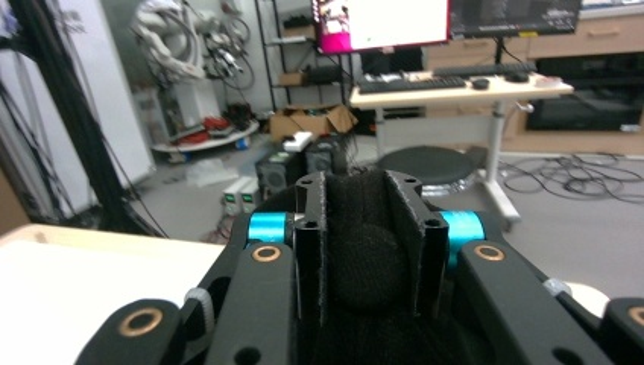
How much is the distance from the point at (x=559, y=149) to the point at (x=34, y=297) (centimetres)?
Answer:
262.7 centimetres.
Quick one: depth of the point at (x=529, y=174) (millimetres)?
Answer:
1927 millimetres.
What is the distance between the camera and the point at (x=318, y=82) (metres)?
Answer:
2.936 metres.
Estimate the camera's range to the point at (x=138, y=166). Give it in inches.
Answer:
85.9 inches.
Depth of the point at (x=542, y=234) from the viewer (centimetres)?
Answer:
142.2 centimetres.
